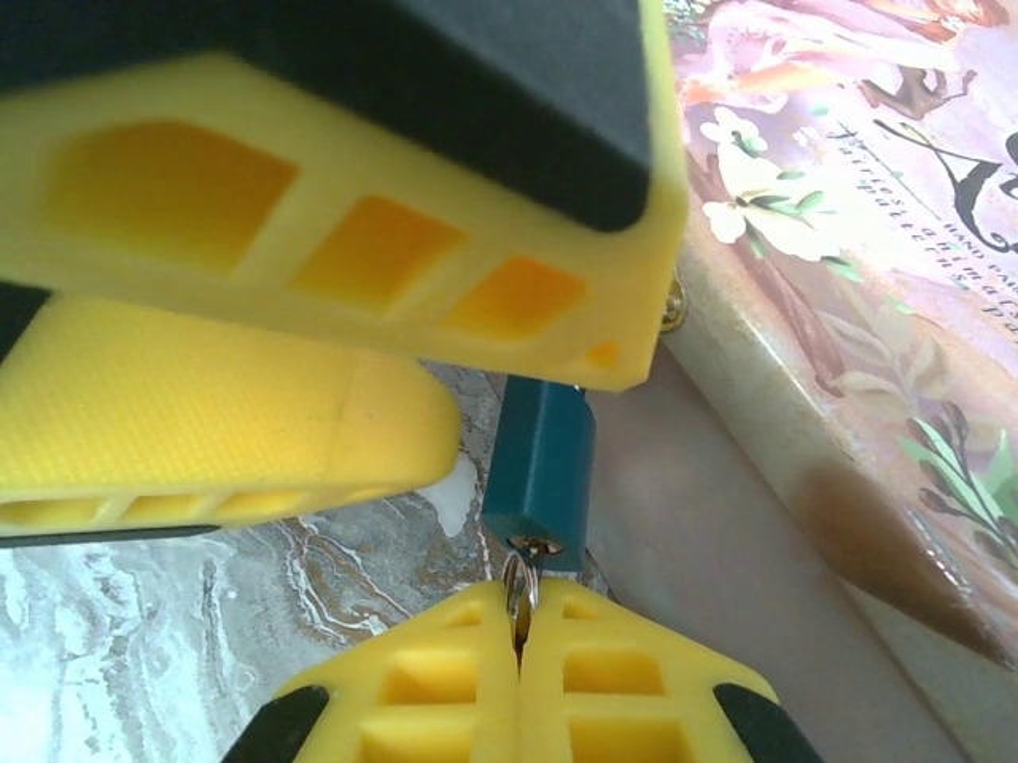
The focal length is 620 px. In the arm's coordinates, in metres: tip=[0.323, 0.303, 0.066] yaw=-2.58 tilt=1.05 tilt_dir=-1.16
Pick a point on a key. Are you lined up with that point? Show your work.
Key: at (520, 587)
Going straight down, the gripper lands at: (518, 617)
Error right in the picture ≈ -0.002 m
Error up in the picture ≈ 0.002 m
Picture right, in the arm's axes = (cos(yaw), sin(yaw)) = (cos(-2.58), sin(-2.58)) = (-0.846, -0.533)
Picture up, in the arm's axes = (-sin(yaw), cos(yaw)) = (0.533, -0.846)
Move = error right * picture right + error up * picture up = -0.002 * (-0.846, -0.533) + 0.002 * (0.533, -0.846) = (0.003, -0.001) m
Goal = tip + move = (0.323, 0.303) + (0.003, -0.001) = (0.326, 0.302) m
Distance to move = sqrt(0.003^2 + (-0.001)^2) = 0.003 m
Lined up (within 0.02 m)? 0.003 < 0.02, so yes
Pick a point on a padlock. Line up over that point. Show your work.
Padlock: at (540, 461)
Going straight down, the gripper lands at: (518, 617)
Error right in the picture ≈ -0.002 m
Error up in the picture ≈ 0.015 m
Picture right, in the arm's axes = (cos(yaw), sin(yaw)) = (cos(-2.58), sin(-2.58)) = (-0.846, -0.533)
Picture up, in the arm's axes = (-sin(yaw), cos(yaw)) = (0.533, -0.846)
Move = error right * picture right + error up * picture up = -0.002 * (-0.846, -0.533) + 0.015 * (0.533, -0.846) = (0.010, -0.012) m
Goal = tip + move = (0.323, 0.303) + (0.010, -0.012) = (0.333, 0.291) m
Distance to move = sqrt(0.010^2 + (-0.012)^2) = 0.016 m
Lined up before moving (within 0.02 m)? 0.016 < 0.02, so yes
